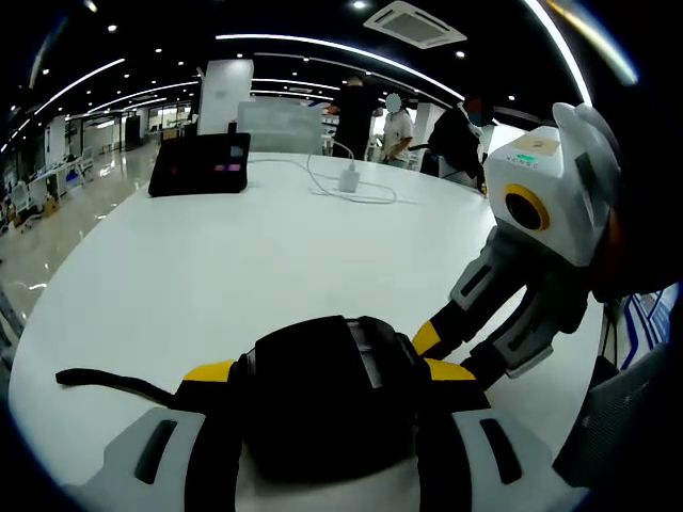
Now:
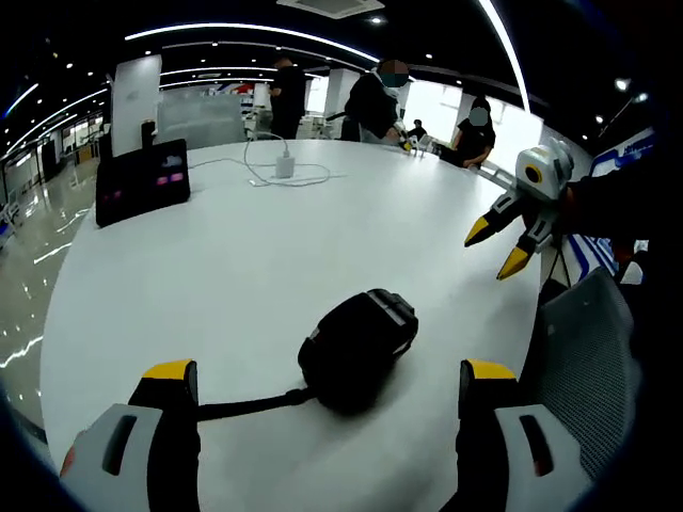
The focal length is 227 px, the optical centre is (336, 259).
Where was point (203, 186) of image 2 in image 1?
[262, 182]
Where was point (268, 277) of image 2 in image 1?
[282, 281]
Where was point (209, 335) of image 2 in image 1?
[191, 318]
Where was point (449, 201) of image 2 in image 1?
hidden
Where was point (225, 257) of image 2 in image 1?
[249, 250]
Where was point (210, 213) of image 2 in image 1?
[256, 208]
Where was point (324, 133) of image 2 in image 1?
[408, 167]
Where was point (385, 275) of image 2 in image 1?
[423, 314]
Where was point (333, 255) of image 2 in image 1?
[368, 277]
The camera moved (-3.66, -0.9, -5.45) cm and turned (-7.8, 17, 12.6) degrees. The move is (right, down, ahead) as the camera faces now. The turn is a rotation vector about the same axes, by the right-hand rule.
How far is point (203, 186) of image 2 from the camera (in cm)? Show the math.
In image 1: (262, 182)
Lens distortion: too large to triangulate
Estimated depth: about 45.4 cm
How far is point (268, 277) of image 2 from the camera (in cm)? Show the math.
In image 1: (282, 281)
Lens distortion: small
With the camera's turn undone = (282, 281) rotated by (7.8, -17, -12.6) degrees = (208, 271)
Disparity in x = 208 - 268 = -60 px
Pixels from centre = 208 - 336 = -128 px
Depth = (focal length * move right - pixels from centre * move ahead) / disparity = (227 * (-3.66) - (-128) * (-5.45)) / (-60) = (-830.82 - 697.6) / (-60) = -1528.42 / (-60) = 25.5 cm
